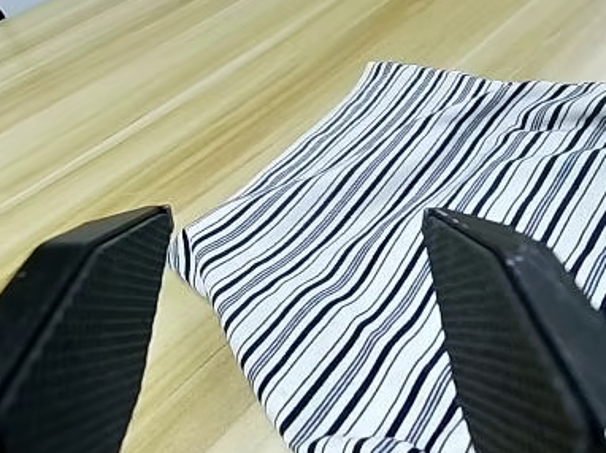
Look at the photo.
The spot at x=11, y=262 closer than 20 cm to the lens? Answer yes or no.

no

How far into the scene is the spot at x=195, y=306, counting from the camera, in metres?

Roughly 0.267 m.

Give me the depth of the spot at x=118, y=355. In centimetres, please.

I'd say 7.7 cm.

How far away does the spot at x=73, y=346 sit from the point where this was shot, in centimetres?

6.4 cm from the camera.

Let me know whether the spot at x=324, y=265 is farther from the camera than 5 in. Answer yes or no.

yes

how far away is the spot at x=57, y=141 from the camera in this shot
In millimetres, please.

About 435 mm.

